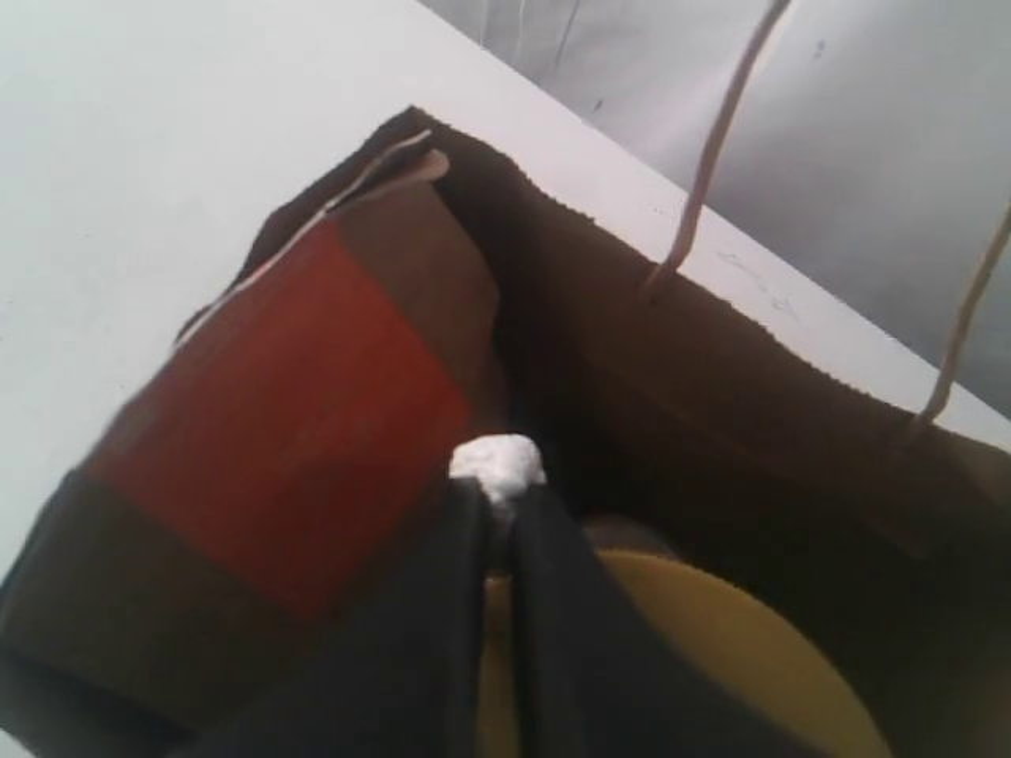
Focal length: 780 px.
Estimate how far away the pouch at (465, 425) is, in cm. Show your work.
Physical size ≈ 18.6 cm
Endpoints: (119, 414), (986, 443)
Size in the image = √((986 - 119)² + (443 - 414)²) = 867 px
Distance = focal length · physical size / size in the image = 780 · 18.6 / 867 = 16.7 cm
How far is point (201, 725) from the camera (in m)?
0.160
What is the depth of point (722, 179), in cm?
64.8
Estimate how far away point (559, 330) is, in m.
0.223
